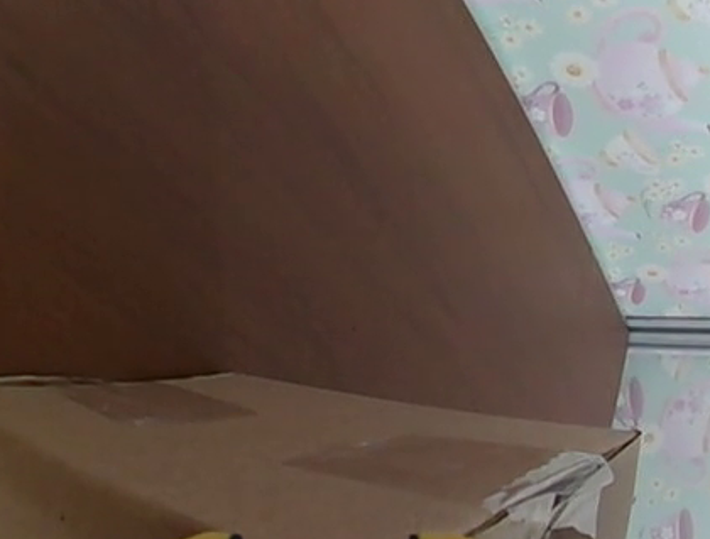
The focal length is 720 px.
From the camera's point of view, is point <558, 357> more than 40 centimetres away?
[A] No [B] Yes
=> B
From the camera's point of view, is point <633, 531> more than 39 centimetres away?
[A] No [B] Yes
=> B
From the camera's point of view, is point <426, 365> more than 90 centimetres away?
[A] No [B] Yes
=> A
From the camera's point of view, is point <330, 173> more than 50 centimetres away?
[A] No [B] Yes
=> A
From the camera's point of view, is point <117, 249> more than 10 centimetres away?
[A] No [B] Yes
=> B
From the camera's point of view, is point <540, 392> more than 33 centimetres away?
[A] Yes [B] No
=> A
